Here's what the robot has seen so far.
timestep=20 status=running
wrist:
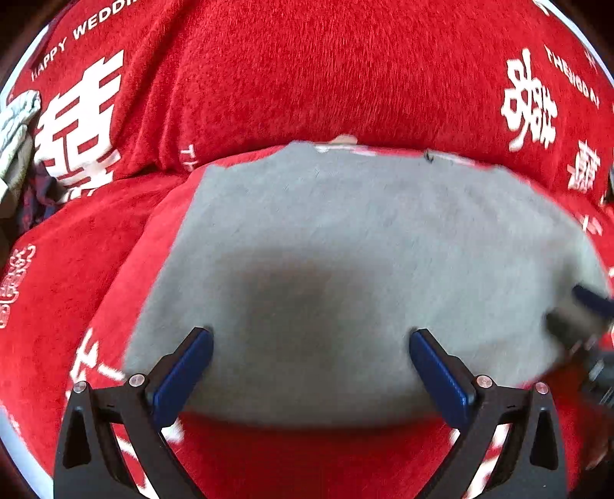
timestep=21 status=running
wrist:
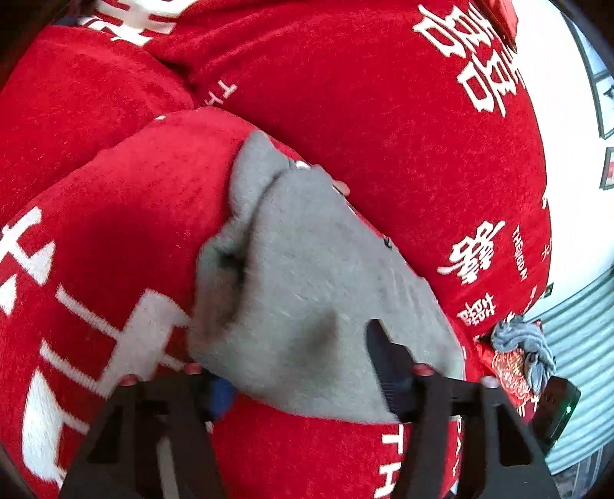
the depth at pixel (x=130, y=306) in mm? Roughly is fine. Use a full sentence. Pixel (x=130, y=306) has a depth from the camera of 89 millimeters.
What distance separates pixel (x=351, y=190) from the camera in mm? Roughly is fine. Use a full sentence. Looking through the camera, pixel (x=351, y=190) is about 356 millimeters away.
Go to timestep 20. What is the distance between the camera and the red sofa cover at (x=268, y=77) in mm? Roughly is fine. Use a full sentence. Along the camera's viewing axis, the red sofa cover at (x=268, y=77) is 226 millimeters out.
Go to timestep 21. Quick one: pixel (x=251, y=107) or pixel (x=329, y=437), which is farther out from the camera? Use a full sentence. As for pixel (x=329, y=437) and pixel (x=251, y=107), the farther away is pixel (x=251, y=107).
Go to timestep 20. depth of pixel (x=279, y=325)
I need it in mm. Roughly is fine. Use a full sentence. Pixel (x=279, y=325) lies at roughly 120 millimeters from the camera.
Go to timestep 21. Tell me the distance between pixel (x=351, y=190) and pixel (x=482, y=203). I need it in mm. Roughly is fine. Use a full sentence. From pixel (x=351, y=190) to pixel (x=482, y=203) it is 278 millimeters.
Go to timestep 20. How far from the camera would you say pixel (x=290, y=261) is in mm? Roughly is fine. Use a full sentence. Relative to the camera, pixel (x=290, y=261) sits at a depth of 144 millimeters.
